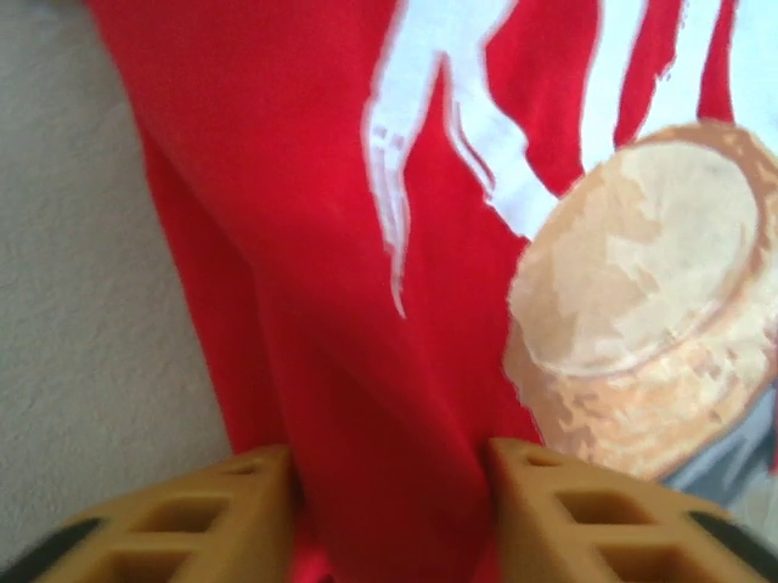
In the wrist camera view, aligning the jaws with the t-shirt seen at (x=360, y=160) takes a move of 0.5 cm left and 5.6 cm up.
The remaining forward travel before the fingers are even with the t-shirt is 1.4 cm.
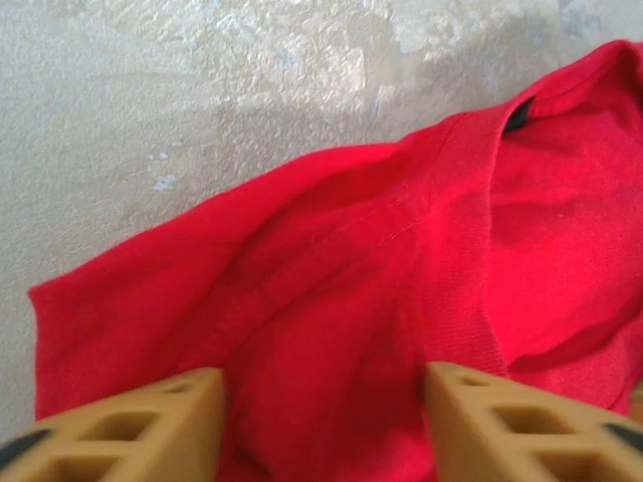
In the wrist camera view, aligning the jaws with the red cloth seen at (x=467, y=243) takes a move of 3.9 cm right and 2.5 cm up.
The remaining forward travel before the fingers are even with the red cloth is 2.4 cm.
